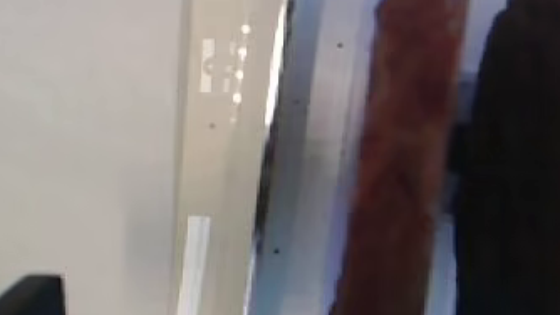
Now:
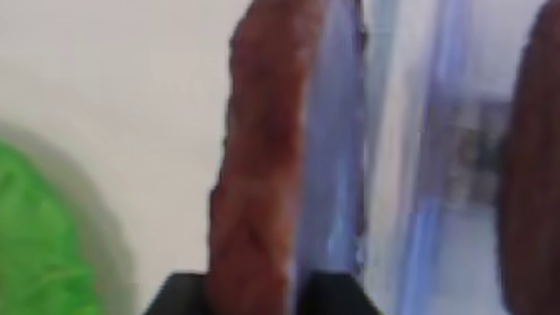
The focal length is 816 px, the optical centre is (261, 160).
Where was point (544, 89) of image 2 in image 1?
[547, 99]
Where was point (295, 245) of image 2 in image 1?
moved
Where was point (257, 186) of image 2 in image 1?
moved
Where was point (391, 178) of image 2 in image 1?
[321, 184]
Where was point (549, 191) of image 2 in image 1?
out of view
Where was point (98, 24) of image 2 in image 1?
out of view
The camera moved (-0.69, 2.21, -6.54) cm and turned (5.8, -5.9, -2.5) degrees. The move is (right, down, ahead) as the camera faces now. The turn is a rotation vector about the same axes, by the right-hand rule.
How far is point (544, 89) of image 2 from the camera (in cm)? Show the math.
In image 1: (547, 99)
Lens distortion: small
Without the rotation = (547, 99) rotated by (-5.8, 5.9, 2.5) degrees = (645, 196)
Shift in y = 196 - 89 = 107 px
Pixels from centre = 196 - 160 = 36 px
Depth = (focal length * move down - pixels from centre * move ahead) / shift = (816 * 2.21 - 36 * (-6.54)) / 107 = (1803.36 - (-235.44)) / 107 = 2038.8 / 107 = 19.1 cm
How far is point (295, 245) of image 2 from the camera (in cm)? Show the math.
In image 1: it moved, so can't triangulate
Estimated depth ≈ 10.3 cm
